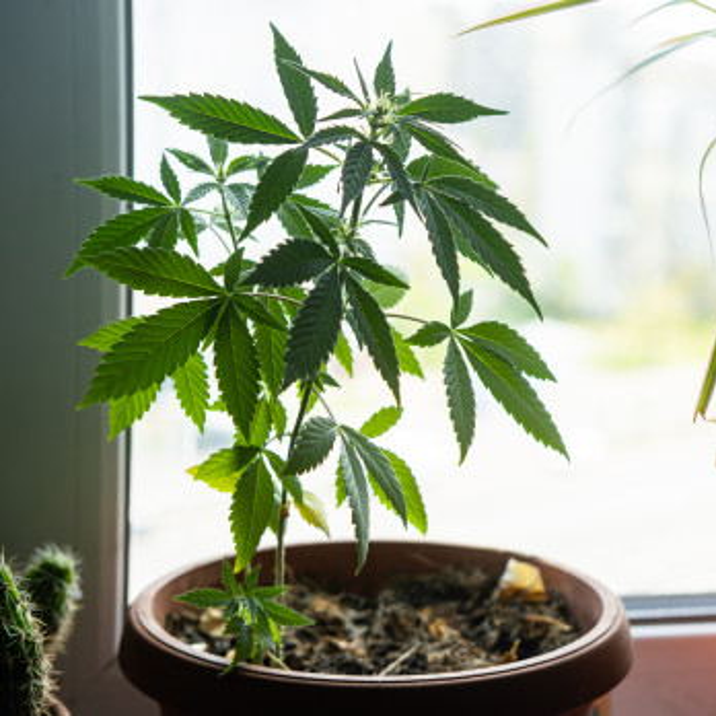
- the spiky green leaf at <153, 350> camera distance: 546 mm
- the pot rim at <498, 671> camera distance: 592 mm
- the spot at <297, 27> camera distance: 777 mm
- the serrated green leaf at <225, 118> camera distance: 558 mm
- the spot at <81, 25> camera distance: 707 mm
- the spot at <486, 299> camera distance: 842 mm
